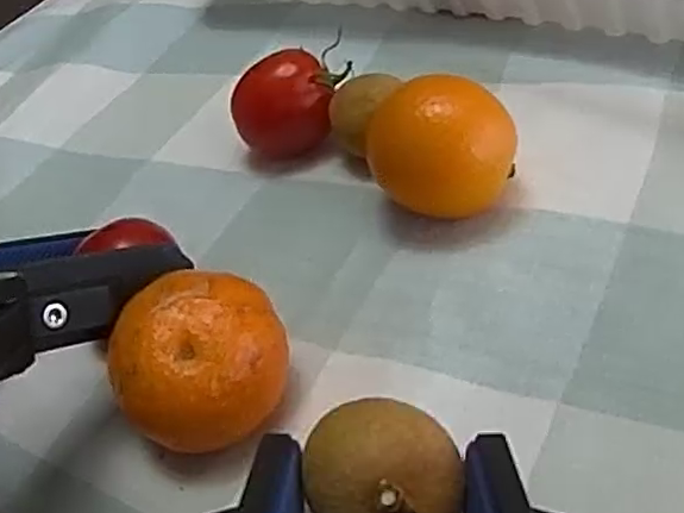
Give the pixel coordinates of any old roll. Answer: I can't find the old roll in this picture.
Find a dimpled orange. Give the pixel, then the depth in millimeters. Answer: 200,360, 138 millimetres
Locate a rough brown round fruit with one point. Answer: 384,479
